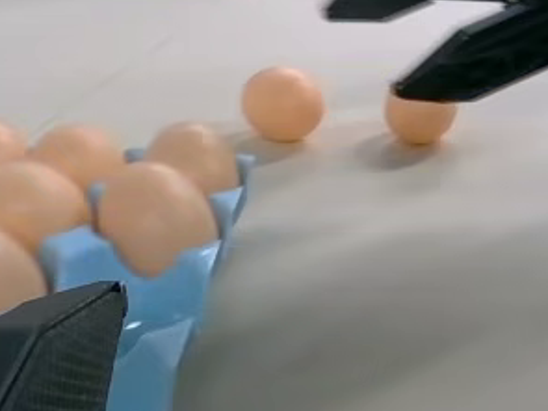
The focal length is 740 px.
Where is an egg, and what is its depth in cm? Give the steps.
Position in the image: (155, 214)
Edge pixels: (112, 242), (196, 187)
Size in pixels = √((196 - 112)² + (242 - 187)²) = 100 px
Actual size ≈ 3.6 cm
Depth = focal length × actual size / size in pixels = 740 × 3.6 / 100 = 26.6 cm
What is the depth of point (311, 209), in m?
0.35
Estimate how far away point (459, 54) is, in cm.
27.1
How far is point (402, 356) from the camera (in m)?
0.26
